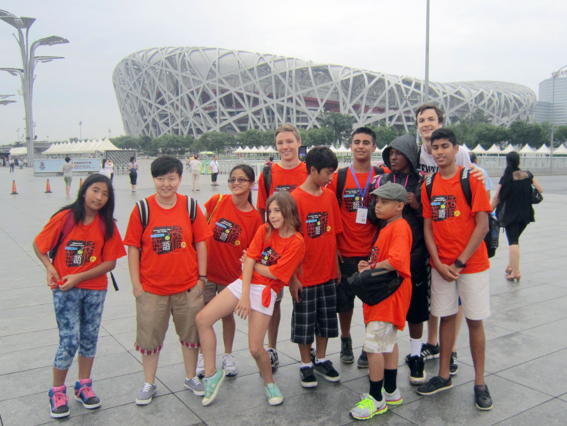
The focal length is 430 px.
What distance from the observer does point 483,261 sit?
2.78m

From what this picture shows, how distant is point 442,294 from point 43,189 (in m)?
21.5

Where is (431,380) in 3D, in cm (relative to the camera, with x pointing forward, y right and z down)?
(290, 99, 112)

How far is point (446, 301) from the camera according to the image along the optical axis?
2891mm

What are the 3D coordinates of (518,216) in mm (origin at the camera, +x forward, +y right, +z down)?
(5613, 3045, 41)

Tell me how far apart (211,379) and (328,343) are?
1.37m

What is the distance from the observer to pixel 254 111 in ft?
247

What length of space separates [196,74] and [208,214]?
77439mm

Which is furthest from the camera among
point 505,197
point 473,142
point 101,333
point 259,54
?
point 259,54

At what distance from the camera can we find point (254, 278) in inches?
110

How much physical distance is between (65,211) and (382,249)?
6.66ft

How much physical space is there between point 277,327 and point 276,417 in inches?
32.0

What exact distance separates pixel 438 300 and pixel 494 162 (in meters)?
34.2

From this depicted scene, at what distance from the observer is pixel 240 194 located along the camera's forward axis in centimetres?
311

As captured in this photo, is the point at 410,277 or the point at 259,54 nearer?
the point at 410,277

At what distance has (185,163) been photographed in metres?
51.9

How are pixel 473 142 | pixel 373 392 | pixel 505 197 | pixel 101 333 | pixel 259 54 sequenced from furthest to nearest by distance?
1. pixel 259 54
2. pixel 473 142
3. pixel 505 197
4. pixel 101 333
5. pixel 373 392

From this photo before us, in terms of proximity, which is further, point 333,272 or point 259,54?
point 259,54

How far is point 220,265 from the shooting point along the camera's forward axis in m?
3.15

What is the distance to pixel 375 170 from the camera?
129 inches

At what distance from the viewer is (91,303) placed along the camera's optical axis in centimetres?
279

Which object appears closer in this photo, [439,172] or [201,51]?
[439,172]

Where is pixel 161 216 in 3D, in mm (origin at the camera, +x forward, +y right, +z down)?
(2816, -790, 20)
